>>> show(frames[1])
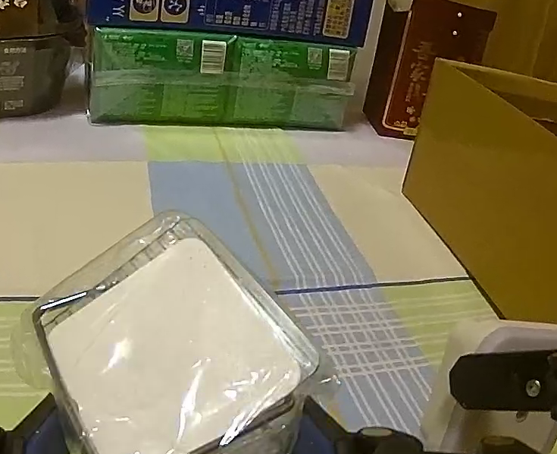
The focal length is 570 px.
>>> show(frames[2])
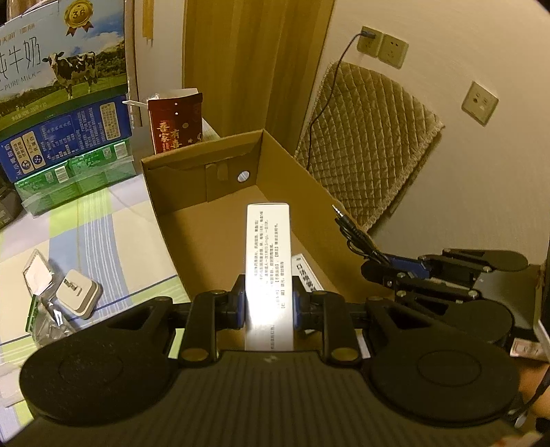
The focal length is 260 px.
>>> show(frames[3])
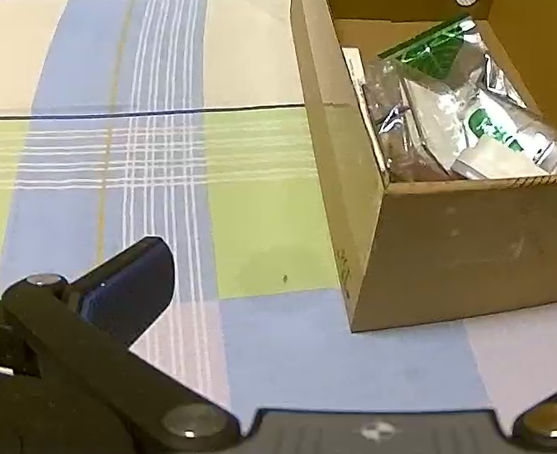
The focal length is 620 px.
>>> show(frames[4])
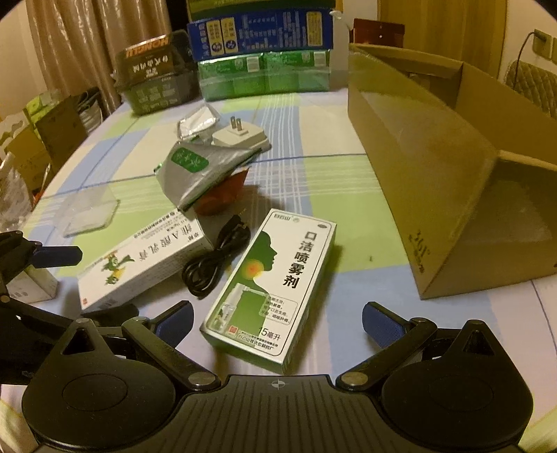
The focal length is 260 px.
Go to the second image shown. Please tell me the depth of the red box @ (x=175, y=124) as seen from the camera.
The red box @ (x=175, y=124) sits about 40.7 centimetres away.
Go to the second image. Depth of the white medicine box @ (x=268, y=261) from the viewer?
The white medicine box @ (x=268, y=261) sits about 13.4 centimetres away.
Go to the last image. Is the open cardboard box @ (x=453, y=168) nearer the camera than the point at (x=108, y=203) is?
yes
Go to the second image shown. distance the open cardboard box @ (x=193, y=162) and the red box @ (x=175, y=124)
It comes to 10.8 centimetres.
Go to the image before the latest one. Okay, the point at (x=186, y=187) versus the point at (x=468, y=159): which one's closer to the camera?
The point at (x=468, y=159) is nearer.
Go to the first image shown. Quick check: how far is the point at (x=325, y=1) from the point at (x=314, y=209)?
About 20.2 centimetres apart.
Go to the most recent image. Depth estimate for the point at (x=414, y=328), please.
About 7.9 centimetres.
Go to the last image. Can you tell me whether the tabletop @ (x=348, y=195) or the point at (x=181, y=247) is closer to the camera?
The point at (x=181, y=247) is the nearer one.
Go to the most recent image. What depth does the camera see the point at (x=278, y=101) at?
The camera is 42.6 centimetres from the point at (x=278, y=101).
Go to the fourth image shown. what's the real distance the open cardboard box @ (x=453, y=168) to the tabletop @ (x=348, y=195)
I get 14.3 centimetres.
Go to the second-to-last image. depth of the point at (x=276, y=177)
The camera is 42.5 centimetres from the point at (x=276, y=177).
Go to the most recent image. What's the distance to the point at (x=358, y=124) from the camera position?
Close to 31.0 centimetres.
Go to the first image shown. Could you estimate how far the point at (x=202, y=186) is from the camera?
Around 42.3 centimetres.
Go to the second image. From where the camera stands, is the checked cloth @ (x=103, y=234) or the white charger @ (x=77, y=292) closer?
It looks like the white charger is nearer.
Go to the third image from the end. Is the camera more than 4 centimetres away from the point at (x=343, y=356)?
yes
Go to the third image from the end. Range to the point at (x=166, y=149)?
I'd say 43.8 centimetres.
